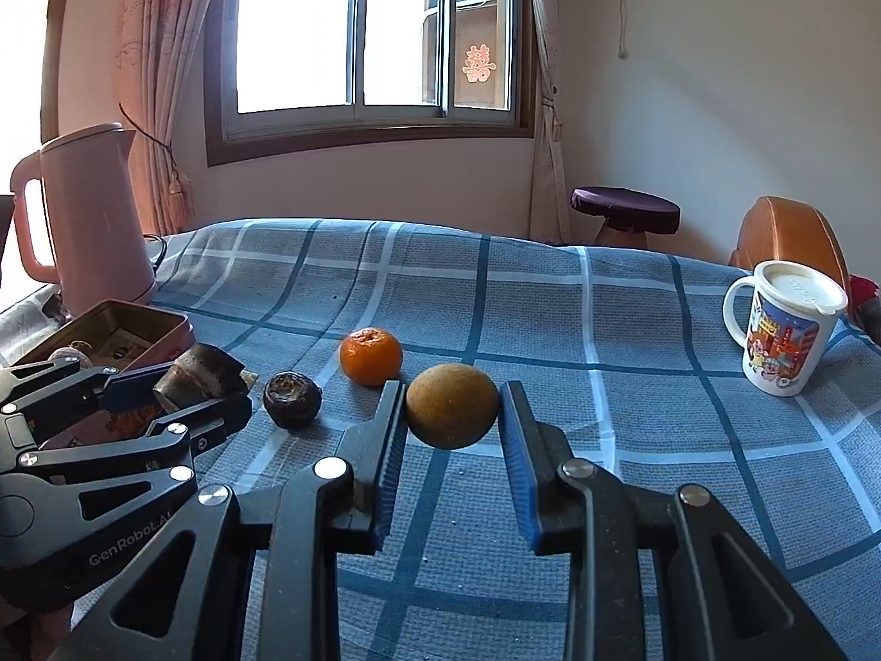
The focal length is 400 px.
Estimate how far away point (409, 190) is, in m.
1.667
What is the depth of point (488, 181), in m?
2.059
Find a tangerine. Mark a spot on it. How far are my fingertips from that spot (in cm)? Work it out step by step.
Where the fingertips would meet: pixel (452, 399), depth ≈ 12.9 cm
Tangerine: pixel (368, 354), depth ≈ 27.4 cm
Forward = object depth - fingertip depth = 27.4 - 12.9 = 14.5 cm
Right of the fingertips ≈ -5.8 cm
Down from the fingertips ≈ 0.8 cm
Straight-line distance = √(forward² + right² + down²) = √(14.5² + (-5.8)² + 0.8²) = 15.6 cm
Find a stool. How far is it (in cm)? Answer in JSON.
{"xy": [628, 212], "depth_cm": 177.0}
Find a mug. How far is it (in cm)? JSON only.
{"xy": [785, 299], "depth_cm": 22.2}
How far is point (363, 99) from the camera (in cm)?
142.2
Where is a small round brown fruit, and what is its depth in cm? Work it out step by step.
Location: (453, 400)
Edges: (452, 363), (452, 449)
Apparent size = 449 - 363 = 86 px
Actual size ≈ 2.5 cm
Distance from the camera = focal length · actual size / apparent size = 400 · 2.5 / 86 = 11.6 cm
